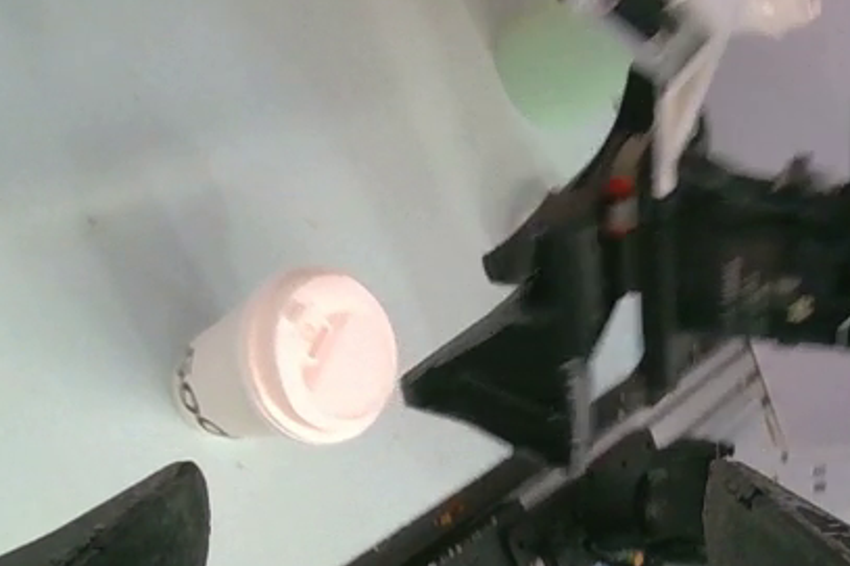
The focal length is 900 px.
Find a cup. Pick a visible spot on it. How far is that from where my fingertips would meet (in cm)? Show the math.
Where the fingertips would meet: at (454, 478), depth ≈ 14.9 cm
Cup: at (291, 366), depth ≈ 43.0 cm
Forward = object depth − fingertip depth = 43.0 − 14.9 = 28.1 cm
Right of the fingertips ≈ -8.1 cm
Down from the fingertips ≈ -2.0 cm
Total distance = √(forward² + right² + down²) = √(28.1² + (-8.1)² + (-2.0)²) = 29.3 cm
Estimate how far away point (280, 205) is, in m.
0.586
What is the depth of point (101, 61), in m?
0.520
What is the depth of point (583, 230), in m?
0.265
